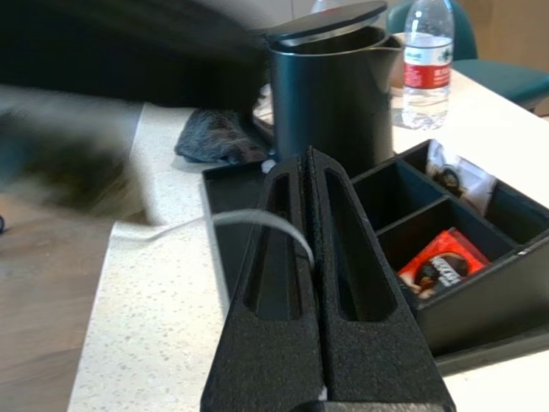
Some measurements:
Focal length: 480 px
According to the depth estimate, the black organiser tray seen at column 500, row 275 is 33cm from the camera.
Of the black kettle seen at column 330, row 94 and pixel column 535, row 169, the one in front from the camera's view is the black kettle seen at column 330, row 94.
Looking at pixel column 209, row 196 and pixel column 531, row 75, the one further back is pixel column 531, row 75.
